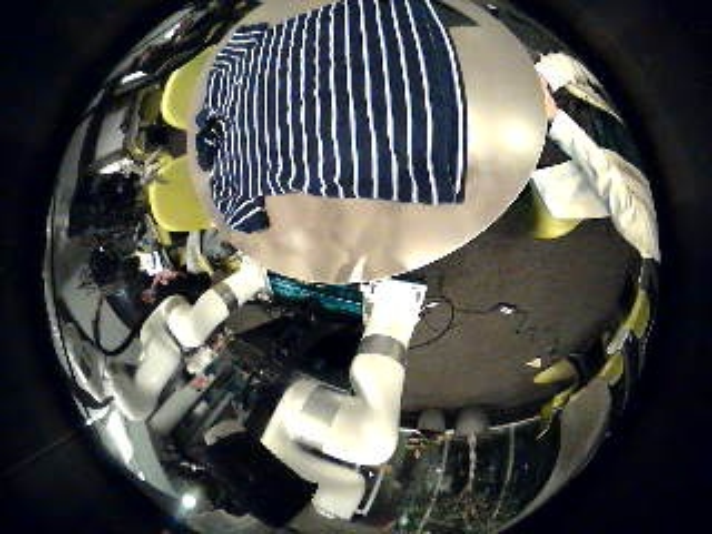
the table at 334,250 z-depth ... 315 millimeters
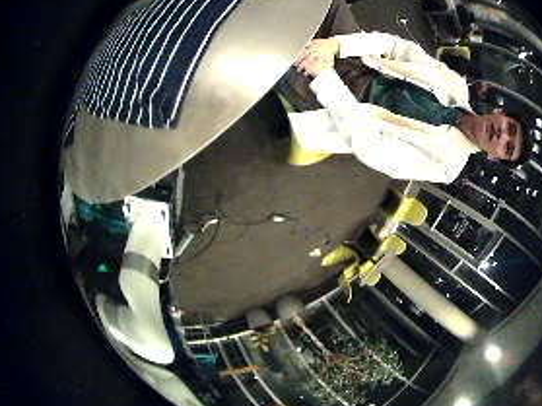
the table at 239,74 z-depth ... 190 millimeters
